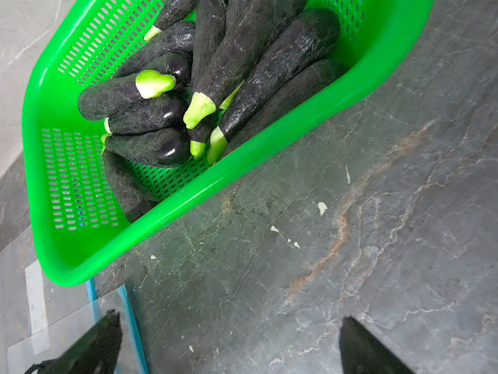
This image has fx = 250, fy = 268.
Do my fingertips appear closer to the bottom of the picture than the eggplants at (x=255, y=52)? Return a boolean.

True

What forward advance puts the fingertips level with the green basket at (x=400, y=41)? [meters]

0.072 m

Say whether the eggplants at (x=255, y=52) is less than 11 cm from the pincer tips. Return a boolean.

False

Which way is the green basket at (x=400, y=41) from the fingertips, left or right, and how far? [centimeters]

Right 7.9 cm

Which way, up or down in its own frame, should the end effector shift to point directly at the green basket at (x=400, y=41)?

Up

